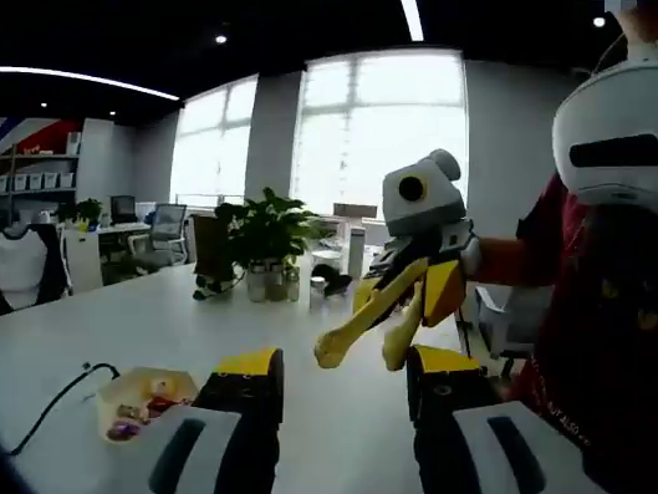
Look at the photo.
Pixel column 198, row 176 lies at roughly 3.22 m from the camera.
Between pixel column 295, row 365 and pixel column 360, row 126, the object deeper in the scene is pixel column 360, row 126.
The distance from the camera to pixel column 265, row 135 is 2.64 m.
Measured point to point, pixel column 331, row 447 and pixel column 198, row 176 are 3.66 m apart.
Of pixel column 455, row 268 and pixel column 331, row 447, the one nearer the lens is pixel column 455, row 268.
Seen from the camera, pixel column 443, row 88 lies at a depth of 1.93 m.
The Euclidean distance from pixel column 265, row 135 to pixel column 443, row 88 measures 1.91 m.
